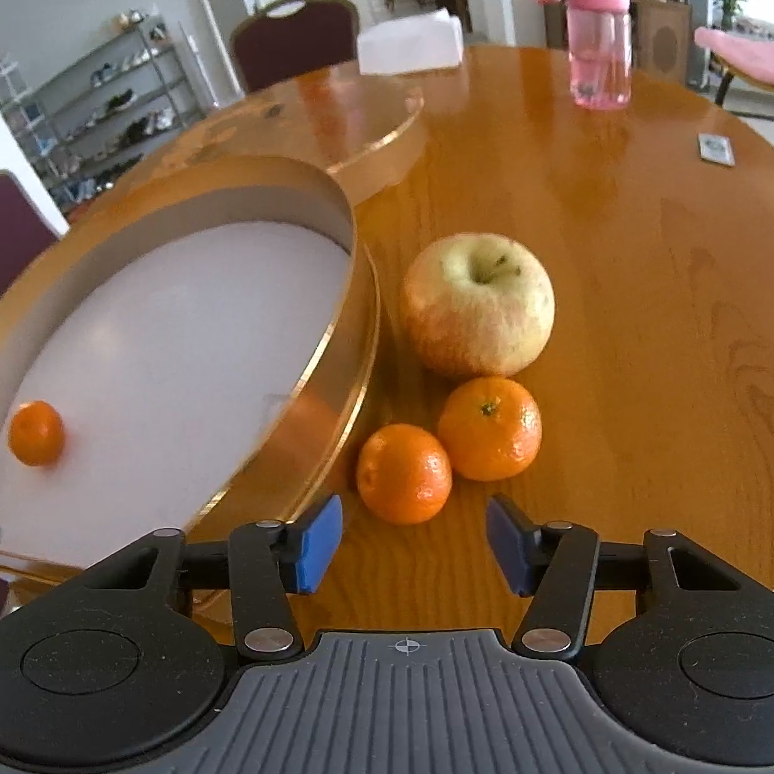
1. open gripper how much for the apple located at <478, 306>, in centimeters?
7.3 cm
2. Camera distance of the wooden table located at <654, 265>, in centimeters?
Roughly 28.7 cm from the viewpoint.
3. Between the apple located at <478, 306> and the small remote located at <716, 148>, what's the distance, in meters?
I get 0.398 m.
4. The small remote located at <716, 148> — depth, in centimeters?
That's 36.6 cm.
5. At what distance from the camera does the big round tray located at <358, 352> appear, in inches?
Approximately 8.1 in.
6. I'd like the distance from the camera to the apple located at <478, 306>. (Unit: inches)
Looks like 8.1 in.
